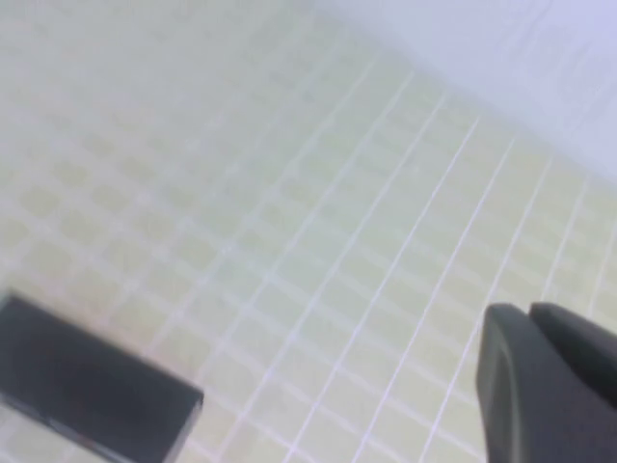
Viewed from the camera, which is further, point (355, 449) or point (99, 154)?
point (99, 154)

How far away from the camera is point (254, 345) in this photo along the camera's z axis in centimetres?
53.0

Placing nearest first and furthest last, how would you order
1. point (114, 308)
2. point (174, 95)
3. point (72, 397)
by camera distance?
1. point (72, 397)
2. point (114, 308)
3. point (174, 95)

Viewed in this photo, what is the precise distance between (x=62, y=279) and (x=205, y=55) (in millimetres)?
322

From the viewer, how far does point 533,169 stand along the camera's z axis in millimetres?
705

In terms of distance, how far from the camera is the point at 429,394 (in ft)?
1.755

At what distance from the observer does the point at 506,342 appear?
3.94 inches

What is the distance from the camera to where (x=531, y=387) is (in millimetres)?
82

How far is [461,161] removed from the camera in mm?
691

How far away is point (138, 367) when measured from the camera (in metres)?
0.446

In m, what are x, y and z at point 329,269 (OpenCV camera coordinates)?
(0.023, 0.026, 0.584)

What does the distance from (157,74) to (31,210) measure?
21.6cm

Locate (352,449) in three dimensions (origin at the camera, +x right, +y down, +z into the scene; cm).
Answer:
(3.9, 17.3, 49.6)

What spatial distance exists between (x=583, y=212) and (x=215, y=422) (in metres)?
0.480

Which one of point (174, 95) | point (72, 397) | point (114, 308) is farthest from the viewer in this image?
point (174, 95)

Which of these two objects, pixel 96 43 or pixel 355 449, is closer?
pixel 355 449

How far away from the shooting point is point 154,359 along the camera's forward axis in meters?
0.507

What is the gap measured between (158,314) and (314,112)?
1.003ft

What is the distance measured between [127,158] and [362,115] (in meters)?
0.276

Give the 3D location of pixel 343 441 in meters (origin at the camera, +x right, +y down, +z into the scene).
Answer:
(0.031, 0.167, 0.499)

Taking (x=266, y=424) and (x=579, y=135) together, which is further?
(x=579, y=135)

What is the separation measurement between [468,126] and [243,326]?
0.385 meters

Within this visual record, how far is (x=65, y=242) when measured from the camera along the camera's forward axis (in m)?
0.547
